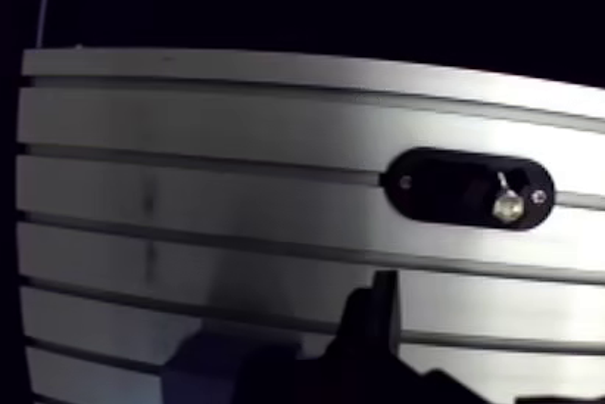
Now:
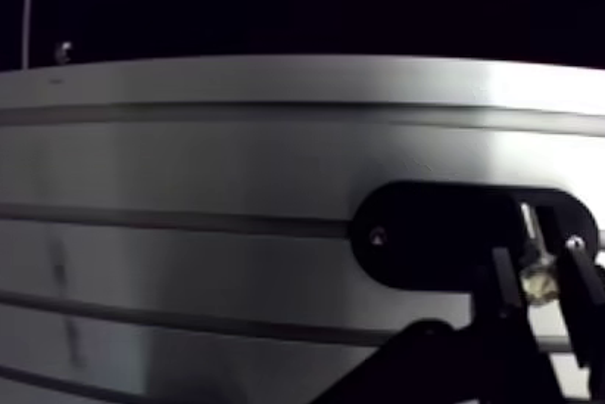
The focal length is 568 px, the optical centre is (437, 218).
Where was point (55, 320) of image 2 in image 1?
[138, 245]
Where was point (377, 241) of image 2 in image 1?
[405, 185]
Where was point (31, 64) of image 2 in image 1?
[142, 42]
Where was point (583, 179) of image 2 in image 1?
[546, 154]
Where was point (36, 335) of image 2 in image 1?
[115, 257]
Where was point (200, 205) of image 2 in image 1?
[276, 157]
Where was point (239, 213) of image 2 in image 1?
[305, 164]
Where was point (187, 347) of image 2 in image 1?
[251, 265]
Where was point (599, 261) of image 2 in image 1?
[554, 212]
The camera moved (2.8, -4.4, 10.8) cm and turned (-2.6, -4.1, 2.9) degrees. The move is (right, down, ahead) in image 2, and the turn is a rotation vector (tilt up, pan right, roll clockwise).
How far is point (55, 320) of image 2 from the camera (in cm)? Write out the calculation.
Same point in image 1: (138, 245)
Lens distortion: too large to triangulate
Depth by eye ≈ 25.1 cm
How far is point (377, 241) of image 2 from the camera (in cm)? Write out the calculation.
Same point in image 1: (405, 185)
Lens distortion: small
Without the rotation = (405, 185) rotated by (2.6, 4.1, -2.9) degrees = (443, 160)
Disparity in y = 160 - 241 = -81 px
Pixels from centre = 160 - 218 = -58 px
Depth = (focal length * move down - pixels from centre * move ahead) / disparity = (568 * (-4.4) - (-58) * 10.8) / (-81) = (-2499.2 - (-626.4)) / (-81) = -1872.8 / (-81) = 23.1 cm
